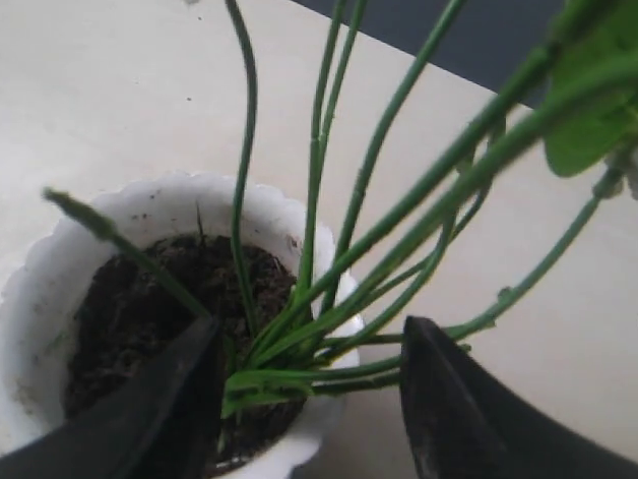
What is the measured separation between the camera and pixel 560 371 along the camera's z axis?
26.3cm

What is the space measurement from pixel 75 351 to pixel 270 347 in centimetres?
8.6

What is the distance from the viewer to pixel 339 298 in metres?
0.180

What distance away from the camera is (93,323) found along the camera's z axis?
0.202m

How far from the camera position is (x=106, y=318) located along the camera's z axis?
8.00 inches

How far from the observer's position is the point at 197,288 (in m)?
0.217

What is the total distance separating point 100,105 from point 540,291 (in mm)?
305

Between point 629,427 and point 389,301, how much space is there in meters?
0.129

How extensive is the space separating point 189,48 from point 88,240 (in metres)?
0.231

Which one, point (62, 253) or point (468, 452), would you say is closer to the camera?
point (468, 452)

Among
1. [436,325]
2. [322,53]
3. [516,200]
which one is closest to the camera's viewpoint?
[436,325]

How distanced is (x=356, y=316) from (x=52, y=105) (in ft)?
0.909

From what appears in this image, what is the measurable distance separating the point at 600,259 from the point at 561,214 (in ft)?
0.116

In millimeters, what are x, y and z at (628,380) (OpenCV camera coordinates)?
(159, 72, 263)

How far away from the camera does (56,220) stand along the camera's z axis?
29.1 cm

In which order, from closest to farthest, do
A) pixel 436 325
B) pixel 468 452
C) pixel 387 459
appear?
pixel 468 452
pixel 436 325
pixel 387 459

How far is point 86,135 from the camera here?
0.326 metres

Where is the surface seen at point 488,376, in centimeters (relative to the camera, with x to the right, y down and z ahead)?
(3.0, 2.4, 9.1)

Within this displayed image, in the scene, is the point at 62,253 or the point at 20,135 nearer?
the point at 62,253

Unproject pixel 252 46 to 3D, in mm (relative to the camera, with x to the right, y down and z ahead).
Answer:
(-52, -150, 384)

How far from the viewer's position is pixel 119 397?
81mm

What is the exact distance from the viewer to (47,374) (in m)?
0.181
